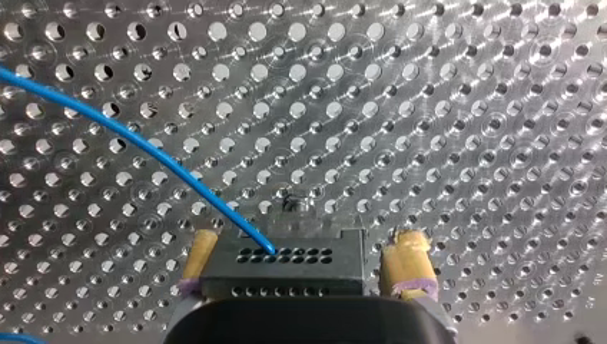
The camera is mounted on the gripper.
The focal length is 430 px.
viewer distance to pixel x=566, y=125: 11.6 inches
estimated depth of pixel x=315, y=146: 11.4 inches
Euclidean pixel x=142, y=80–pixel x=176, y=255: 5.0 inches
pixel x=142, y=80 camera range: 10.4 inches
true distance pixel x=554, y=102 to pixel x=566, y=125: 0.8 inches
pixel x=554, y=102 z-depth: 11.3 inches
